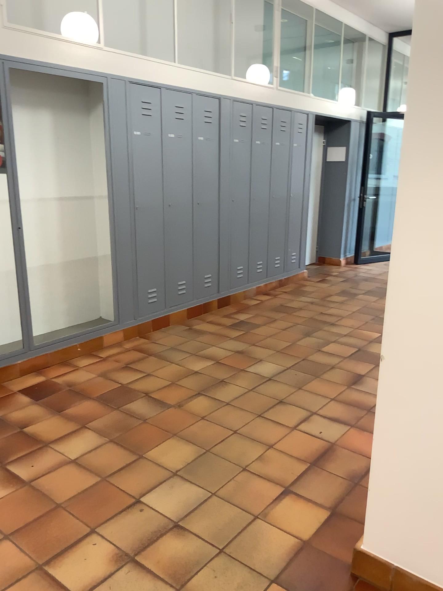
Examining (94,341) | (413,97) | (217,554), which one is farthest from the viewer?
(94,341)

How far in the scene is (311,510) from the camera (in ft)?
7.24

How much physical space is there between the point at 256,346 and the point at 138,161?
187cm

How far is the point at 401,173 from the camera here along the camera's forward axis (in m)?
1.51

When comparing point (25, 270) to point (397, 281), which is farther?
point (25, 270)

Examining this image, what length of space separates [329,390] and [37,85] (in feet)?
10.3

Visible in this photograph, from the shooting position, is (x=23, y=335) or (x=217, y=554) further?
(x=23, y=335)

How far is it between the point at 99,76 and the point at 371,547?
355 centimetres

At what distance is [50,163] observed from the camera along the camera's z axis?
397 cm

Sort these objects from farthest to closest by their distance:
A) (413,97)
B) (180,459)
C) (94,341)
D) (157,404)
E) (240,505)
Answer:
(94,341) > (157,404) > (180,459) > (240,505) > (413,97)

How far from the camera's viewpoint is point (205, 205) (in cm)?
500

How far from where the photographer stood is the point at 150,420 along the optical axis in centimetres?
298

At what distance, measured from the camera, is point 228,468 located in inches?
98.8

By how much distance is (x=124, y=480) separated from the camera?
2402 mm

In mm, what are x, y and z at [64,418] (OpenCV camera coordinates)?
(-950, 785, 2986)

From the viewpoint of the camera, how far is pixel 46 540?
6.62 feet

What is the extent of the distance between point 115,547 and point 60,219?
286 cm

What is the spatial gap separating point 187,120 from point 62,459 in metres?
3.24

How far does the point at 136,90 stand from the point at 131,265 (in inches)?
57.4

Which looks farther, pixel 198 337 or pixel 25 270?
pixel 198 337

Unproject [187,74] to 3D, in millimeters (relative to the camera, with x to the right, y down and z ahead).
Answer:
(-303, -1933, 4406)

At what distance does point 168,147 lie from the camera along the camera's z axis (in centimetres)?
449

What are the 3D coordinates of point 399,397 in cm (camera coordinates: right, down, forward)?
(59, 36, 163)
